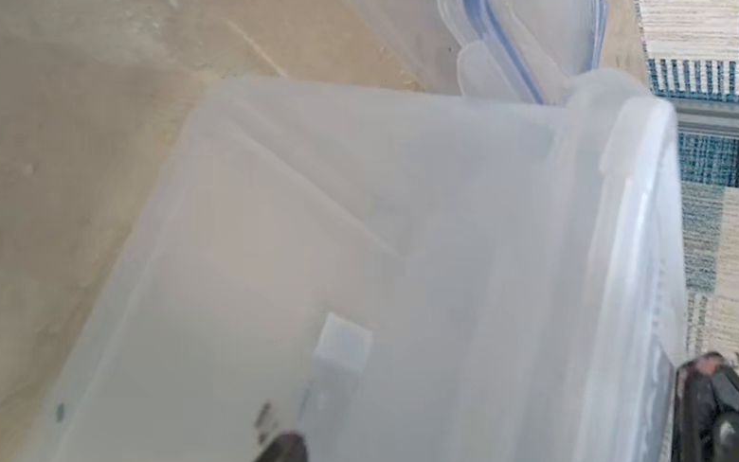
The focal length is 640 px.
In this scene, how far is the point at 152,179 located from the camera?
158 mm

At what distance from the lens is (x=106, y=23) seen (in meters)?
0.143

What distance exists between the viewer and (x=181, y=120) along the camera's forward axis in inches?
6.40

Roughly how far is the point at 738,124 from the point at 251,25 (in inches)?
29.09

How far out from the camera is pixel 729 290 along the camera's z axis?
0.695m

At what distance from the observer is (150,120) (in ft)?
0.511

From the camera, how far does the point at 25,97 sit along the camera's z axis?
0.135 m

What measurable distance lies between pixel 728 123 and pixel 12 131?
79.2 centimetres

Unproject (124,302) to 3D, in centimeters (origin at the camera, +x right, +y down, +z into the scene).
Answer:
(-4.9, 1.2, 15.5)

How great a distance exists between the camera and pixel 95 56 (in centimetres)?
14.3

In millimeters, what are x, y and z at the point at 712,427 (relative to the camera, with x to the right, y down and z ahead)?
(102, 56, 186)

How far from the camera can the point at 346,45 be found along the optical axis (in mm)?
208

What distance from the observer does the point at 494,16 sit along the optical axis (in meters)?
0.174

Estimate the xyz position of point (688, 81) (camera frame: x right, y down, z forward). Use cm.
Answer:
(39.8, -17.1, 72.4)
